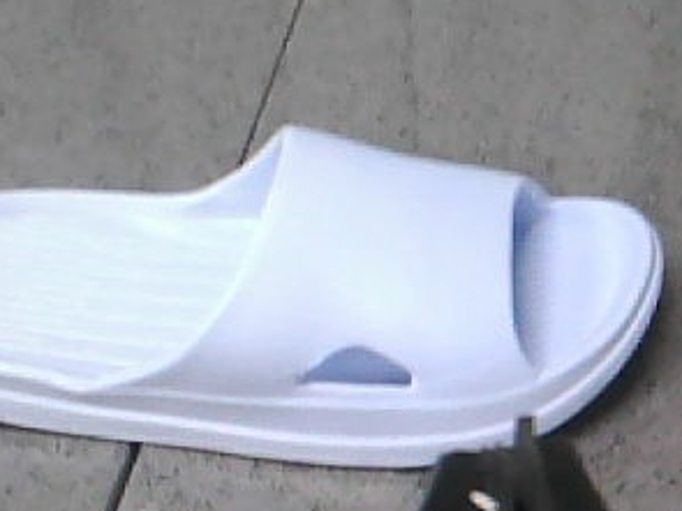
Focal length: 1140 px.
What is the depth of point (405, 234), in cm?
32.8
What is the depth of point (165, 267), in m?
0.36
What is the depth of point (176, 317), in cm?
33.8
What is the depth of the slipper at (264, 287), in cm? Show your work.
True size: about 9.8 cm
Opposite edges: (244, 454), (284, 130)
Size in the image = sqrt((284 - 244)^2 + (454 - 130)^2) = 326 px
Depth = focal length * true size / size in the image = 1140 * 9.8 / 326 = 34.3 cm
